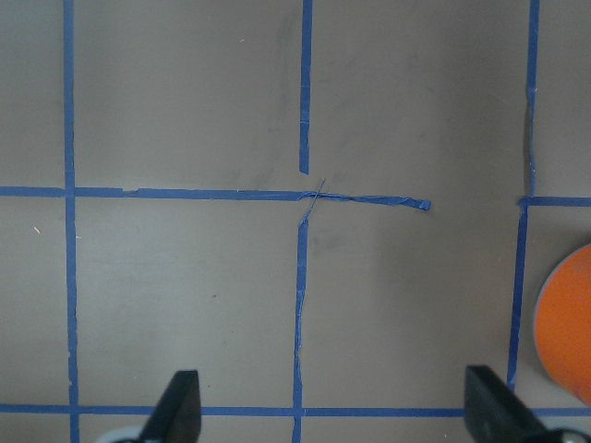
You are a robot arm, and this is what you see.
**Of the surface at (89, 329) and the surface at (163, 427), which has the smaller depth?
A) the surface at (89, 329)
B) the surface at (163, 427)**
B) the surface at (163, 427)

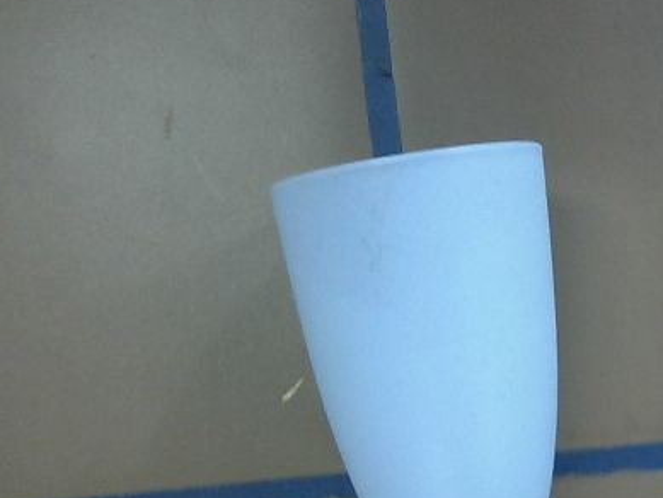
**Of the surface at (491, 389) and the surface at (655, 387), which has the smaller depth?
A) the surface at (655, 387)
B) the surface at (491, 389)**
B) the surface at (491, 389)

